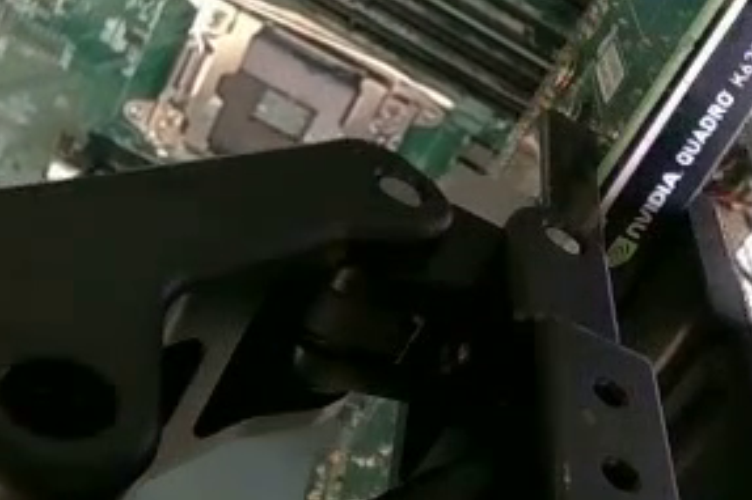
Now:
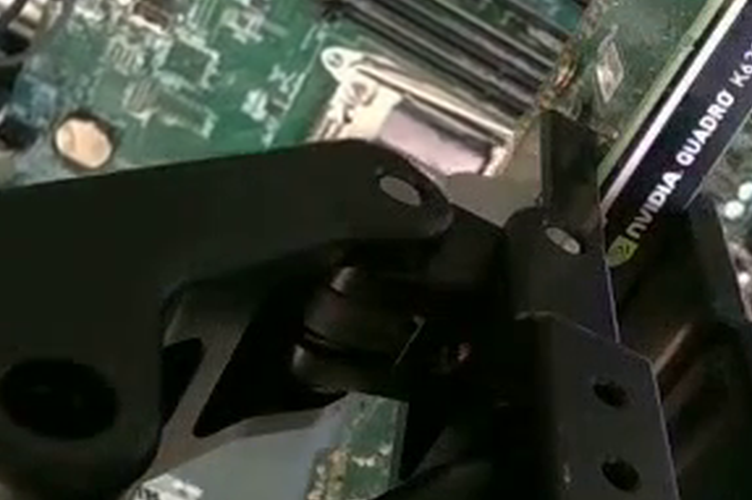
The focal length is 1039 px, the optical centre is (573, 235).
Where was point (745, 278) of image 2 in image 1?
hidden
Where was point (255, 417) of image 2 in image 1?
on the gripper
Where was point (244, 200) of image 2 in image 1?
on the gripper
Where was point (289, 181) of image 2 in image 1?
on the gripper
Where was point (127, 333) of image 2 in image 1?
on the gripper
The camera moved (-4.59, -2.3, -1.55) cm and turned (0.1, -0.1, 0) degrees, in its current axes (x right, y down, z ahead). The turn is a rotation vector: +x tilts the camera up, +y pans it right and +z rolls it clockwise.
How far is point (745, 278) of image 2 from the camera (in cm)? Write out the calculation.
In image 1: hidden, so can't triangulate
Estimated depth ≈ 41.7 cm
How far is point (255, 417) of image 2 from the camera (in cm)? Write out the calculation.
In image 1: it moves with the camera, so can't triangulate
Estimated depth ≈ 9.9 cm
